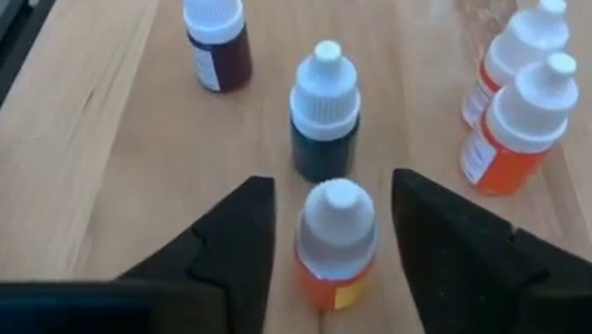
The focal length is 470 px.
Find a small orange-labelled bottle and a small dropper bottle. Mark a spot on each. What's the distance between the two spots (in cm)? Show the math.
Small orange-labelled bottle: at (337, 229), depth ≈ 9.0 cm
Small dropper bottle: at (215, 22), depth ≈ 13.6 cm
Difference in the image plane ≈ 5.7 cm
Depth difference = 13.6 - 9.0 = 4.6 cm
Total distance = √(difference in the image plane² + depth difference²) = √(5.7² + 4.6²) = 7.3 cm
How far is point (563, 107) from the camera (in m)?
0.106
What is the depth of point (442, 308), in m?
0.081
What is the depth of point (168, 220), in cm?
13.4
